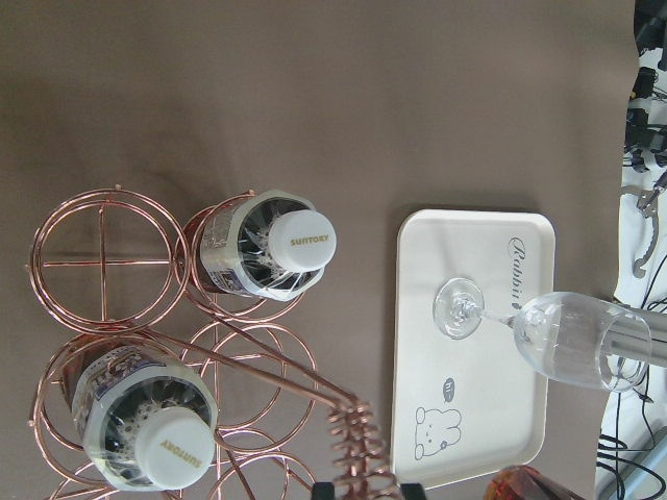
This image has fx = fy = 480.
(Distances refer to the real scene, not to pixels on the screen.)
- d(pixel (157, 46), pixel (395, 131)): 236 mm
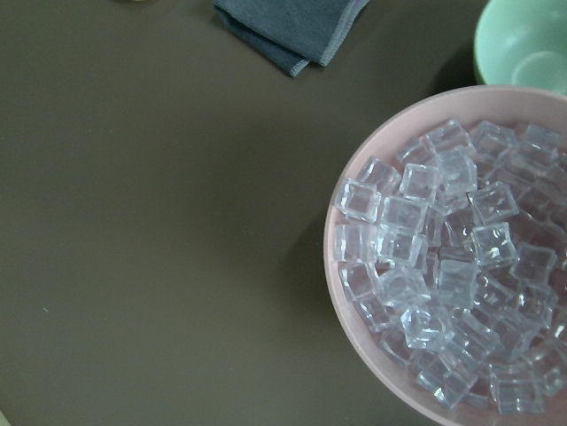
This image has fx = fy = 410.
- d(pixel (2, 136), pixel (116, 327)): 247 mm
